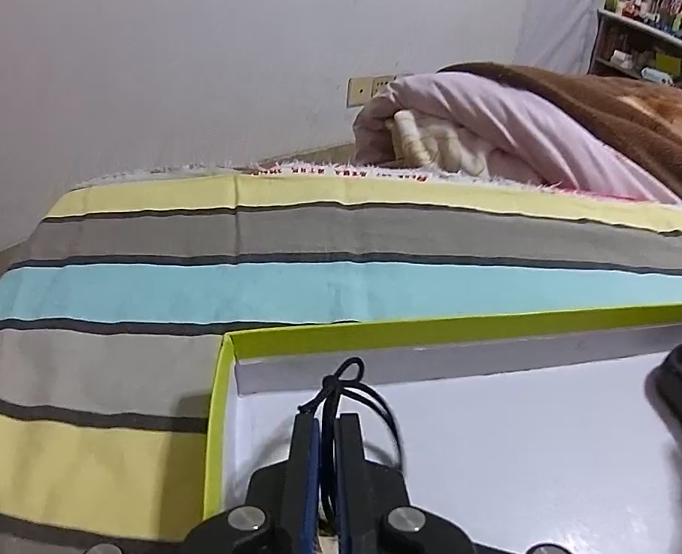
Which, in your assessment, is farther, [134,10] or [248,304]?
[134,10]

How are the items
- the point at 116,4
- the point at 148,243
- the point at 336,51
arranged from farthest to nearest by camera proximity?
the point at 336,51, the point at 116,4, the point at 148,243

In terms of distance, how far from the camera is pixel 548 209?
315mm

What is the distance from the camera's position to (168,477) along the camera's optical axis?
146mm

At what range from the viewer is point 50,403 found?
16.2cm

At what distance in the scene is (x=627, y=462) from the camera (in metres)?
0.16

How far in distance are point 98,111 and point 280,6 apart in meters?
0.52

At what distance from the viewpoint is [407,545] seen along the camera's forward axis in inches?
2.69

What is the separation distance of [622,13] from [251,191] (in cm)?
244.4

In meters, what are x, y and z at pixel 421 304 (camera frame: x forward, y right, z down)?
(0.228, 0.040, 0.014)

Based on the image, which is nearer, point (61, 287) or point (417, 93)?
point (61, 287)

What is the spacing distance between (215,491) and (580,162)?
1.685 feet

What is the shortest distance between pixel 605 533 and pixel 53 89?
1143 mm

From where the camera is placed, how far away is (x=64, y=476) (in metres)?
0.14

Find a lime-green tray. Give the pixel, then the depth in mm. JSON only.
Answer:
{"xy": [495, 325], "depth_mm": 180}

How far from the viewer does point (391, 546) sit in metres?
0.07

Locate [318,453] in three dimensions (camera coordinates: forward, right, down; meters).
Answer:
(0.102, -0.005, 0.041)

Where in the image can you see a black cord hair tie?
(347, 385)

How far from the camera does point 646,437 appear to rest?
16.7 cm
